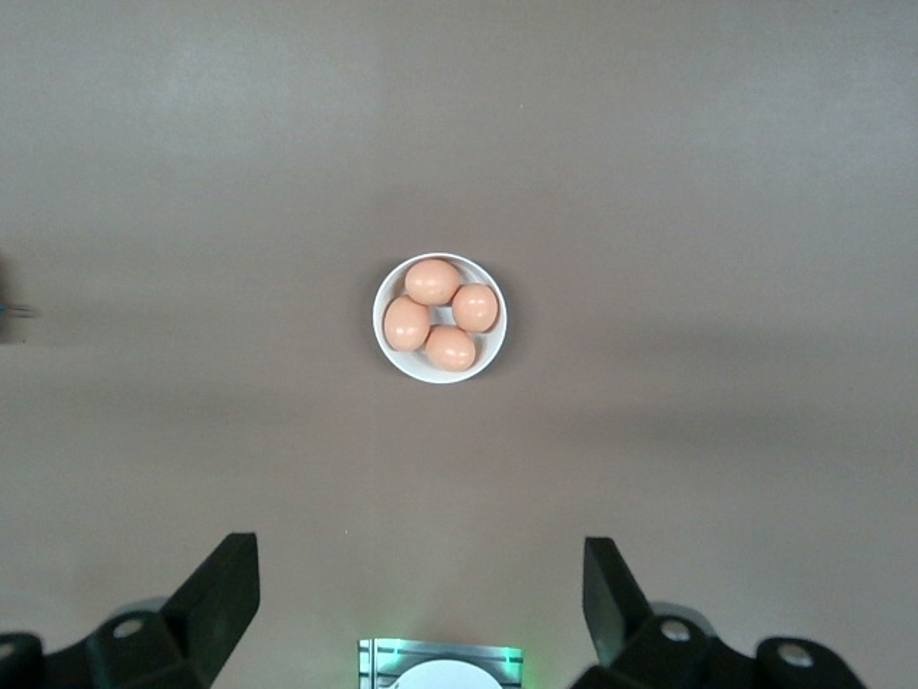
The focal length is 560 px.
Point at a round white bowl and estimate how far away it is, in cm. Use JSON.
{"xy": [412, 365], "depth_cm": 51.4}
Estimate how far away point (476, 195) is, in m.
0.51
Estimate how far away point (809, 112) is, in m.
0.48
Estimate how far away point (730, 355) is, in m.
0.54
